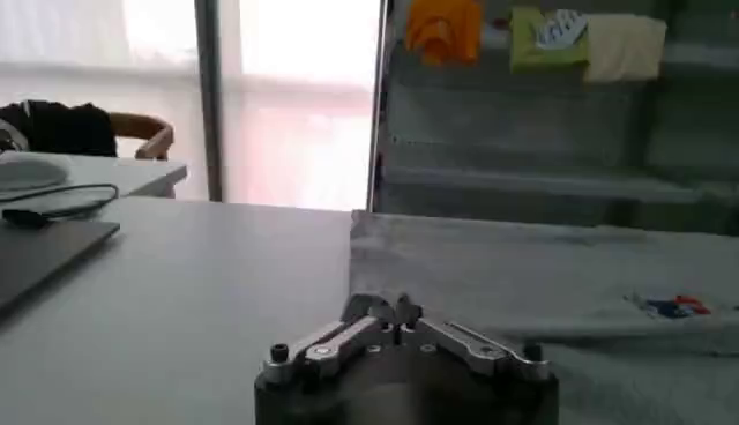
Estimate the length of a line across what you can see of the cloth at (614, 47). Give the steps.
True span: about 18.9 cm
Edge pixels: (589, 47), (663, 47)
Span in the image = 663 - 589 = 74 px
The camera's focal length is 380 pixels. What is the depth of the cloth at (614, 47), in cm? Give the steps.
Depth = focal length * true span / span in the image = 380 * 18.9 / 74 = 97.1 cm
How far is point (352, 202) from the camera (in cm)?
167.6
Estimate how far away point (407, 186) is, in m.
1.412
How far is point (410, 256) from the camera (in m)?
0.399
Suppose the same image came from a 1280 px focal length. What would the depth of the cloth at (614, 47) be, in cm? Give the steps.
Depth = focal length * true span / span in the image = 1280 * 18.9 / 74 = 326.9 cm
